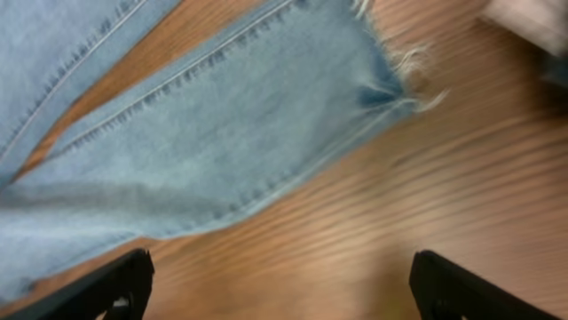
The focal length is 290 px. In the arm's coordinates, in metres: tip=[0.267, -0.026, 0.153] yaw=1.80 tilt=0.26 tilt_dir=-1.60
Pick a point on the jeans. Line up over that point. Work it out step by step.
Jeans: pixel (196, 148)
Where the gripper would land: (331, 132)
Gap right in the image ≈ -0.130 m
Gap up in the image ≈ -0.025 m
Image right, in the arm's axes = (cos(yaw), sin(yaw)) = (cos(1.80), sin(1.80)) = (-0.227, 0.974)
Image up, in the arm's axes = (-sin(yaw), cos(yaw)) = (-0.974, -0.227)
Move = gap right × image right + gap up × image up = -0.130 × (-0.227, 0.974) + (-0.025) × (-0.974, -0.227) = (0.054, -0.121) m
New position = tip + move = (0.267, -0.026) + (0.054, -0.121) = (0.321, -0.147) m
Length of the move = √(0.054² + (-0.121)²) = 0.133 m
Lined up before moving (within 0.02 m)? 0.133 ≥ 0.02, so no
